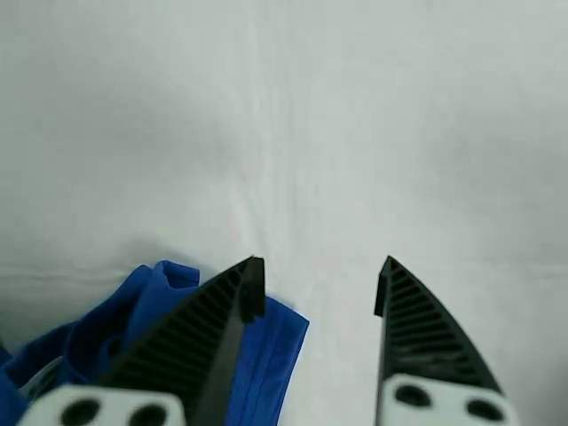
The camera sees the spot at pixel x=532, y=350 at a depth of 21 cm.
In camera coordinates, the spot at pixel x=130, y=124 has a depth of 20 cm.
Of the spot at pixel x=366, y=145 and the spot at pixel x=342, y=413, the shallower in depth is the spot at pixel x=366, y=145.
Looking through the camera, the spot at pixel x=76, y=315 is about 23 cm away.
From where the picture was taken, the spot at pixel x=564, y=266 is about 20 cm away.
